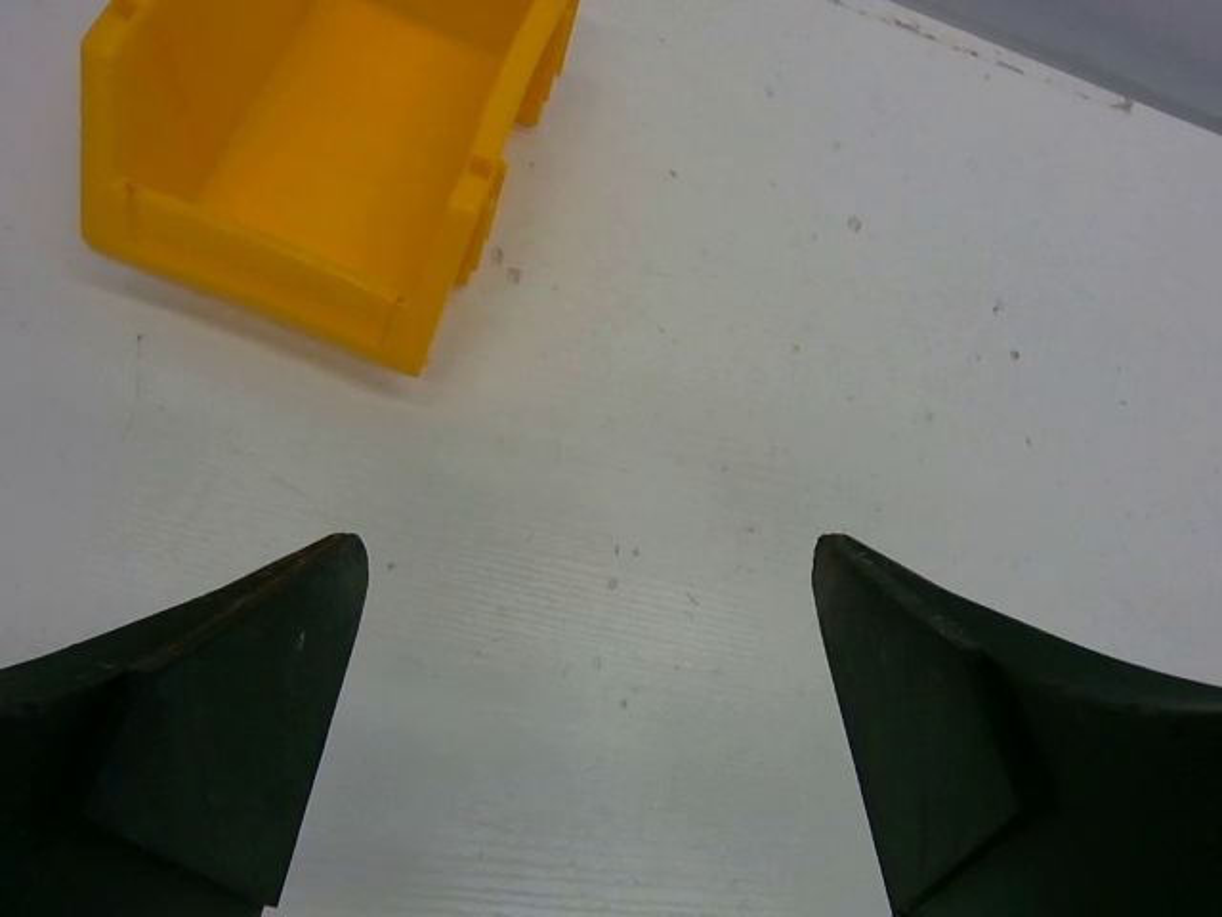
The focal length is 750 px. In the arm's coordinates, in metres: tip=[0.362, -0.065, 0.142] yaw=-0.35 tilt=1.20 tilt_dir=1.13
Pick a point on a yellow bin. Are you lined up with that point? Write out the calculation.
Yellow bin: at (291, 157)
Spot straight below the gripper: (502, 655)
Offset right in the picture ≈ -0.099 m
Offset up in the picture ≈ 0.194 m
Picture right, in the arm's axes = (cos(yaw), sin(yaw)) = (cos(-0.35), sin(-0.35)) = (0.939, -0.343)
Picture up, in the arm's axes = (-sin(yaw), cos(yaw)) = (0.343, 0.939)
Move = offset right × picture right + offset up × picture up = -0.099 × (0.939, -0.343) + 0.194 × (0.343, 0.939) = (-0.026, 0.216) m
Target = tip + move = (0.362, -0.065) + (-0.026, 0.216) = (0.336, 0.151) m
Length of the move = √((-0.026)² + 0.216²) = 0.218 m
Lined up (within 0.02 m)? 0.218 ≥ 0.02, so no
